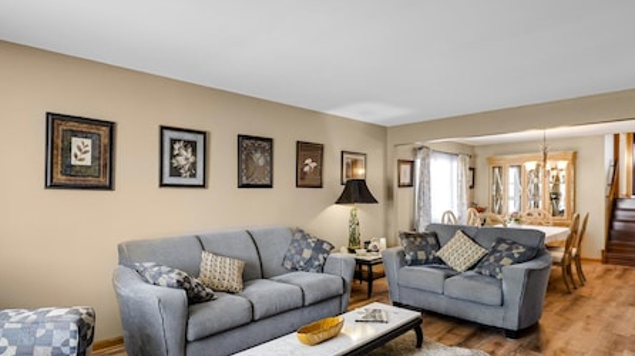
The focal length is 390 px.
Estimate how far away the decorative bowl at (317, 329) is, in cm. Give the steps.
Opposite edges: (298, 340), (343, 322)
Physical span ≈ 31.1 cm
Apparent span = √((343 − 298)² + (340 − 322)²) = 48 px
Distance = focal length × physical span ÷ apparent span = 390 × 31.1 ÷ 48 = 252.7 cm
